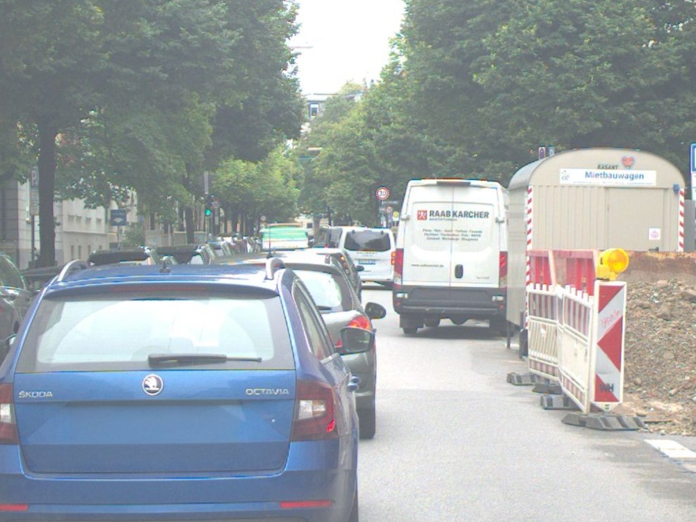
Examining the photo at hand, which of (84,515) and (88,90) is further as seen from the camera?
(88,90)

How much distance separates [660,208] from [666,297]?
8.81 m

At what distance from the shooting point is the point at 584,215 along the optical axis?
106 feet

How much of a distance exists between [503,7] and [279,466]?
3656cm

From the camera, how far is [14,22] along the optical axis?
29.6 m

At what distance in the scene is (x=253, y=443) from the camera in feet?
32.7

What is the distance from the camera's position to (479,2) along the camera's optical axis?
46038 millimetres

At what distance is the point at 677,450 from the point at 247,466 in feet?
30.1

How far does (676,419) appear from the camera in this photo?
20949mm

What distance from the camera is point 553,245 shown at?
106 feet

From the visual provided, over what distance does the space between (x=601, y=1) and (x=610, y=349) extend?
24944mm

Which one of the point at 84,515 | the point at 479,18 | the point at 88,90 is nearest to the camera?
the point at 84,515

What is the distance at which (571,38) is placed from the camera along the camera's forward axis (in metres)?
44.7

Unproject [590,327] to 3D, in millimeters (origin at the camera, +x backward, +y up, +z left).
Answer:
(-22486, -616, -2285)

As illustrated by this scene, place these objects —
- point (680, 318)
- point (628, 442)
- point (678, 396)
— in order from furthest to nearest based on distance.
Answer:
point (680, 318)
point (678, 396)
point (628, 442)

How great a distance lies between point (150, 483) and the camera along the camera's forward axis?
391 inches

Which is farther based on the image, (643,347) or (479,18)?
(479,18)

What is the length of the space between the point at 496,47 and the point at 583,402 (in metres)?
23.5

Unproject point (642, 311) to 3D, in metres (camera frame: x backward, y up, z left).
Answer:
(-20.46, -0.43, -2.52)

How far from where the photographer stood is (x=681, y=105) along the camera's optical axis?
45303 millimetres

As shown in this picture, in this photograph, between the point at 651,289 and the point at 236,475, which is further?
the point at 651,289

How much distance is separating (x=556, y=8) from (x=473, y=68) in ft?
7.68

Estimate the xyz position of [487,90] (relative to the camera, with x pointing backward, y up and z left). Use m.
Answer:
(-46.72, 3.32, -2.72)
